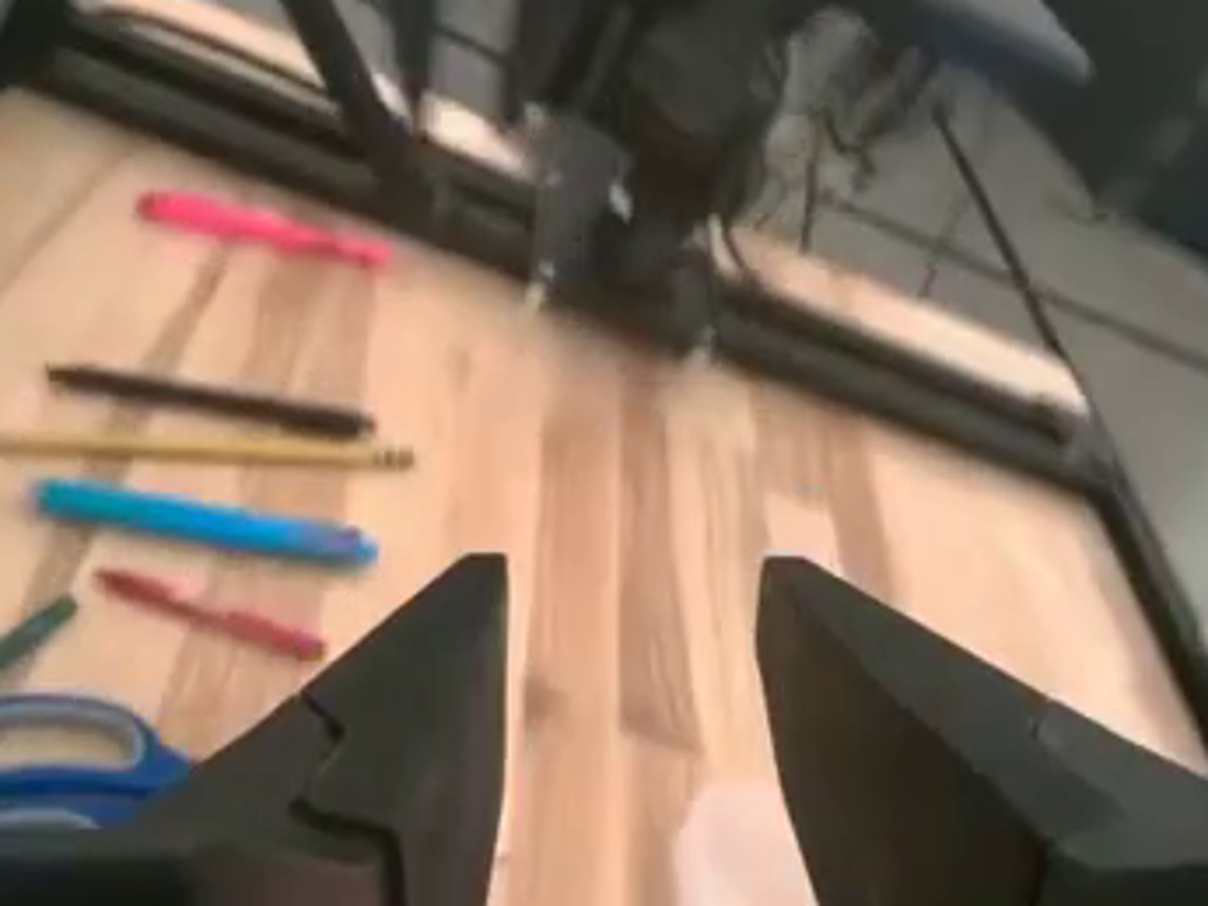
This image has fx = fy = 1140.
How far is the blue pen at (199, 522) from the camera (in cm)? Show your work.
Real span ≈ 13.4 cm
Edges: (36, 493), (377, 554)
Span in the image = √((377 − 36)² + (554 − 493)²) = 346 px
Depth = focal length × real span ÷ span in the image = 1140 × 13.4 ÷ 346 = 44.2 cm
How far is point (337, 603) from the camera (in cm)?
45.6
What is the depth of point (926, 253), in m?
3.15
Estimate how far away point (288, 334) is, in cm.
56.0
